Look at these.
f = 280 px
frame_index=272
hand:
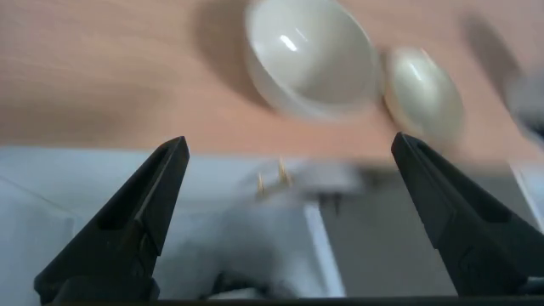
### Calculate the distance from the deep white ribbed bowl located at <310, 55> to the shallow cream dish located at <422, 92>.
17.4cm or so.

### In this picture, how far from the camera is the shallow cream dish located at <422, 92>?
That's 36.8cm.

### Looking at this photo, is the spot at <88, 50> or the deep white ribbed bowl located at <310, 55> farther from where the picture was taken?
The deep white ribbed bowl located at <310, 55> is more distant.

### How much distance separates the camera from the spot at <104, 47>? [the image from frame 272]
24.1cm.

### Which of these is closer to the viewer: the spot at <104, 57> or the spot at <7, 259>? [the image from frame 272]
Closer: the spot at <104, 57>

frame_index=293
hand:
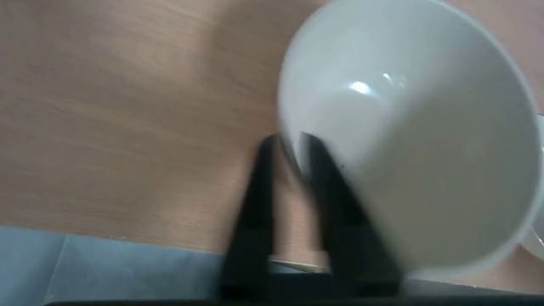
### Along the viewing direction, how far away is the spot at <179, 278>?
Roughly 81.2cm.

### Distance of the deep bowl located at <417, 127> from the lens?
About 16.3cm from the camera.

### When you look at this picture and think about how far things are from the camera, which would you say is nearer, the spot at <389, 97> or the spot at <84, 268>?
The closer one is the spot at <389, 97>.

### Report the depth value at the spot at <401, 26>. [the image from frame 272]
Its depth is about 38.9cm.

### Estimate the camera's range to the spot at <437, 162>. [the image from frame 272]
10.2cm from the camera.

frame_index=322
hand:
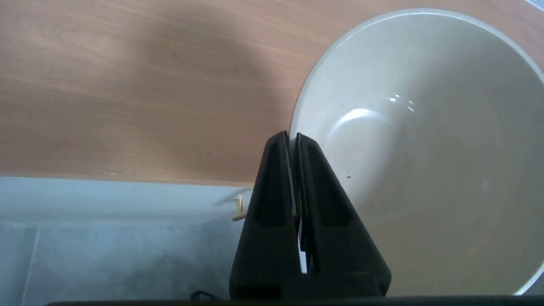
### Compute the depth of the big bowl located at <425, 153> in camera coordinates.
Approximately 17.3cm.

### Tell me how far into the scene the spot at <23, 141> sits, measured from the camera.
Looks like 17.7cm.

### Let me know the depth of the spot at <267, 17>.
Close to 26.7cm.

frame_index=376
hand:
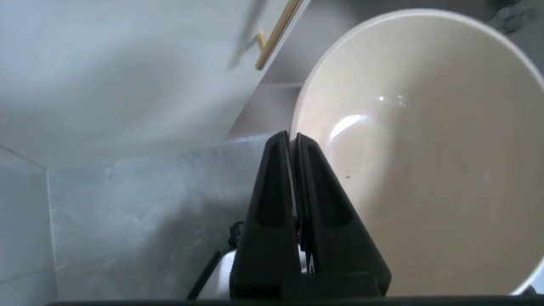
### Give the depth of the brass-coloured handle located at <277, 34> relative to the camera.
Somewhere near 28.6cm.

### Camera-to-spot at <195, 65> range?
Around 35.7cm.

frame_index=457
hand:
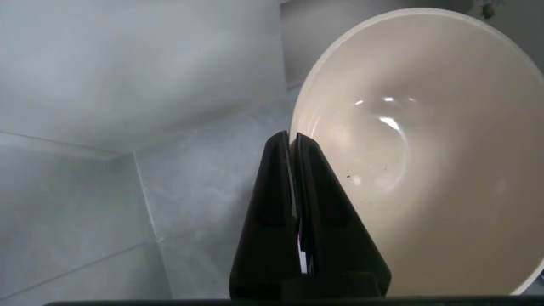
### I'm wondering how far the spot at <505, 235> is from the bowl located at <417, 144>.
Around 6.8cm.

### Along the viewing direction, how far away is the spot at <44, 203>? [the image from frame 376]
About 64.7cm from the camera.

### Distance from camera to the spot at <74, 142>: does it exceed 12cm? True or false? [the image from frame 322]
True.

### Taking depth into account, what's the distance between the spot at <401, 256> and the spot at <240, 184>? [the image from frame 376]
Somewhere around 73.6cm.

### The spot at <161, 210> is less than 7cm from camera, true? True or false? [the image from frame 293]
False.

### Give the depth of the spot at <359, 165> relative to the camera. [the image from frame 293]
16.2cm, roughly.

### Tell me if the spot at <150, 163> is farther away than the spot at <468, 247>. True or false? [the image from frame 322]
True.

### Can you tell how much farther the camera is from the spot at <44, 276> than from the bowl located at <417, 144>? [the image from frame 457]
22.3cm, approximately.

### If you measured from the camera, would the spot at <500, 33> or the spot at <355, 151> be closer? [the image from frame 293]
The spot at <355, 151> is in front.

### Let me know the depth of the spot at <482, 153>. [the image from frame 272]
About 36.8cm from the camera.

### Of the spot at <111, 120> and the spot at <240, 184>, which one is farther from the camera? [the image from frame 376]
The spot at <240, 184> is the more distant one.

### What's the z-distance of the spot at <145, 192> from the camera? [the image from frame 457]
About 71.8cm from the camera.

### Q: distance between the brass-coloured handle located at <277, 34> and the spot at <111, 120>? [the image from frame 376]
Approximately 31.9cm.

